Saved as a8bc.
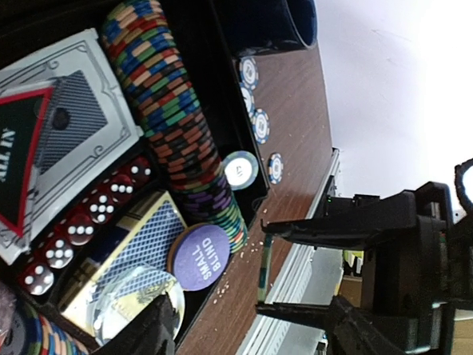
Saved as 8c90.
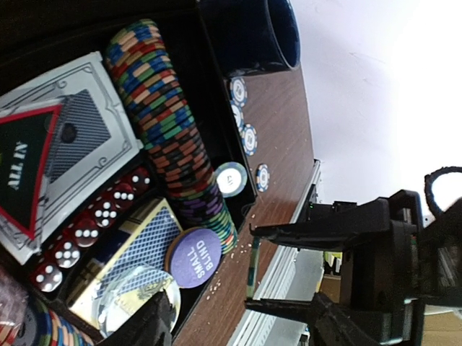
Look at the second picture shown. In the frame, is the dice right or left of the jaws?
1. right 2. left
2
